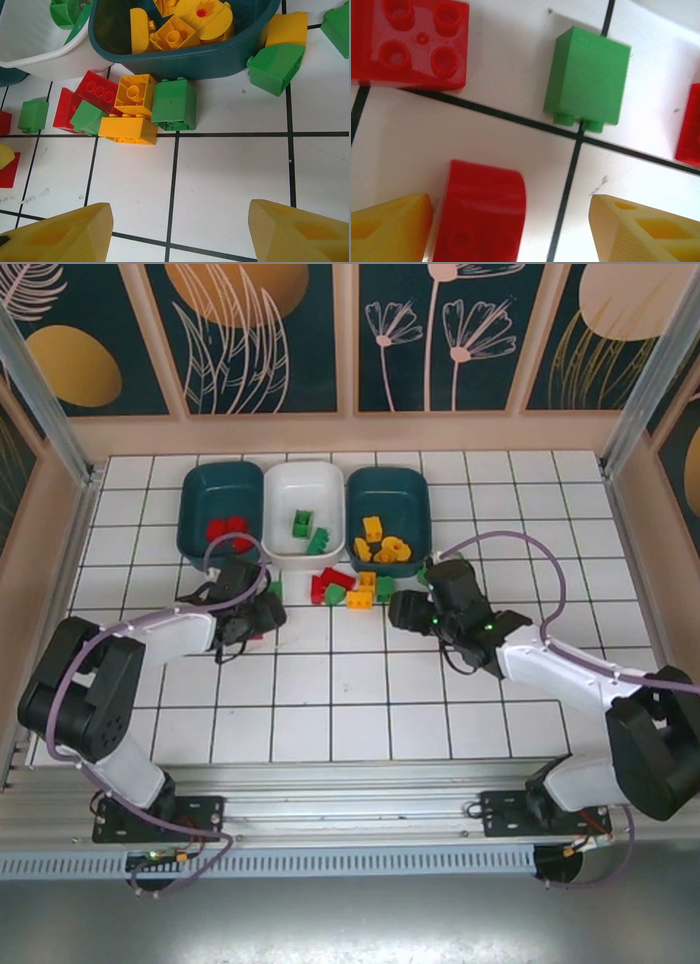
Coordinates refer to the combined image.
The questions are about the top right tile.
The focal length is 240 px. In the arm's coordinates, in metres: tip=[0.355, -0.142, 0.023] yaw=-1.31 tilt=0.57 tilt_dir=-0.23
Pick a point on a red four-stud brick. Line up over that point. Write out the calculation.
Red four-stud brick: pixel (404, 37)
Where the gripper would land: (510, 205)
Gap right in the image ≈ -0.039 m
Gap up in the image ≈ 0.062 m
Image right, in the arm's axes = (cos(yaw), sin(yaw)) = (cos(-1.31), sin(-1.31)) = (0.258, -0.966)
Image up, in the arm's axes = (-sin(yaw), cos(yaw)) = (0.966, 0.258)
Move = gap right × image right + gap up × image up = -0.039 × (0.258, -0.966) + 0.062 × (0.966, 0.258) = (0.050, 0.054) m
Goal = tip + move = (0.355, -0.142) + (0.050, 0.054) = (0.405, -0.088) m
Length of the move = √(0.050² + 0.054²) = 0.074 m
Lined up before the move (within 0.02 m)? 0.074 ≥ 0.02, so no
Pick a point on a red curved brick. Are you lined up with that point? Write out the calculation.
Red curved brick: pixel (478, 213)
Where the gripper would land: (510, 205)
Gap right in the image ≈ -0.015 m
Gap up in the image ≈ 0.004 m
Image right, in the arm's axes = (cos(yaw), sin(yaw)) = (cos(-1.31), sin(-1.31)) = (0.258, -0.966)
Image up, in the arm's axes = (-sin(yaw), cos(yaw)) = (0.966, 0.258)
Move = gap right × image right + gap up × image up = -0.015 × (0.258, -0.966) + 0.004 × (0.966, 0.258) = (0.000, 0.016) m
Goal = tip + move = (0.355, -0.142) + (0.000, 0.016) = (0.355, -0.126) m
Length of the move = √(0.000² + 0.016²) = 0.016 m
Lined up (within 0.02 m)? 0.016 < 0.02, so yes
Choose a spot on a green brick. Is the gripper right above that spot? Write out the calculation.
Green brick: pixel (589, 79)
Where the gripper would land: (510, 205)
Gap right in the image ≈ 0.036 m
Gap up in the image ≈ 0.053 m
Image right, in the arm's axes = (cos(yaw), sin(yaw)) = (cos(-1.31), sin(-1.31)) = (0.258, -0.966)
Image up, in the arm's axes = (-sin(yaw), cos(yaw)) = (0.966, 0.258)
Move = gap right × image right + gap up × image up = 0.036 × (0.258, -0.966) + 0.053 × (0.966, 0.258) = (0.060, -0.021) m
Goal = tip + move = (0.355, -0.142) + (0.060, -0.021) = (0.415, -0.163) m
Length of the move = √(0.060² + (-0.021)²) = 0.064 m
Lined up (within 0.02 m)? 0.064 ≥ 0.02, so no
